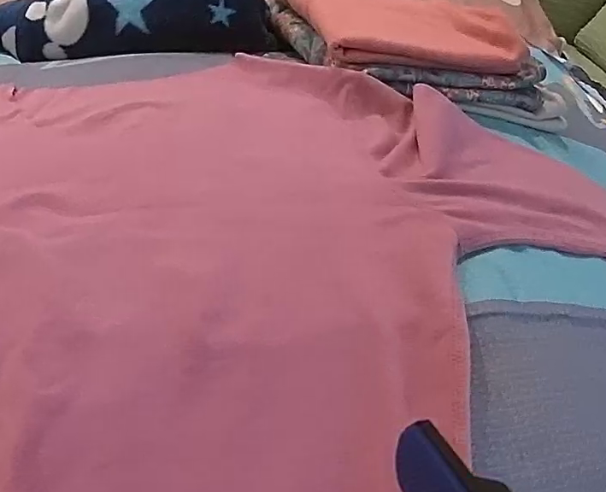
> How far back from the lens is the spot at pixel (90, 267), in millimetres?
230 mm.
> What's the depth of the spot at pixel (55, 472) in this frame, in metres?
0.153 m.
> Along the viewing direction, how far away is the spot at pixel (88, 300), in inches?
8.5 in.
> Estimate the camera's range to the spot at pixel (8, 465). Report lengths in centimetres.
15.0 cm.
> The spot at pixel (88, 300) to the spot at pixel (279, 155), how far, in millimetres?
151 mm.
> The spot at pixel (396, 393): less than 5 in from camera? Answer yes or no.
No.
